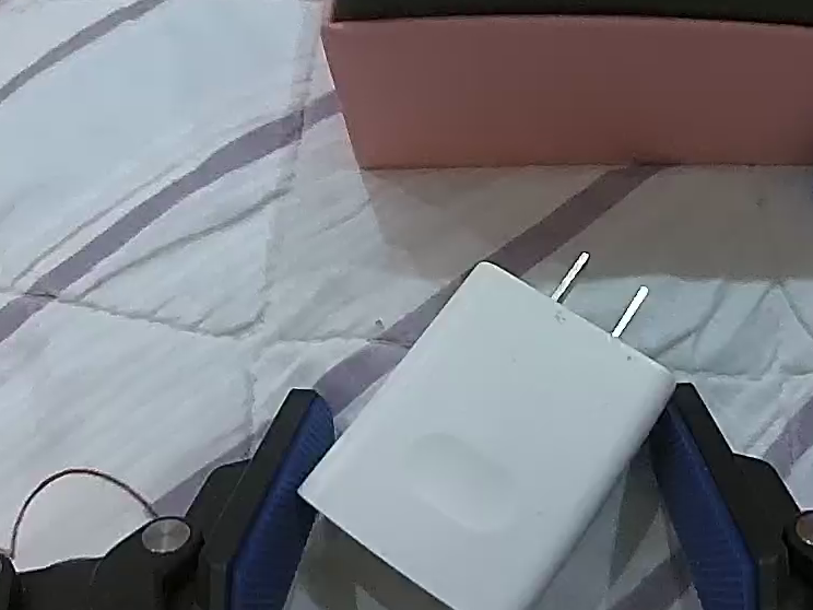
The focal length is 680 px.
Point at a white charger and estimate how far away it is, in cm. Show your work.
Position in the image: (497, 437)
Edge pixels: (411, 350), (608, 492)
Size in the image = sqrt((608 - 411)**2 + (492 - 350)**2) = 243 px
Real size ~ 3.7 cm
Distance = focal length * real size / size in the image = 680 * 3.7 / 243 = 10.4 cm
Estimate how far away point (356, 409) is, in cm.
12.1
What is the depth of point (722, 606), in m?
0.07
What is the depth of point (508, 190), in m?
0.14
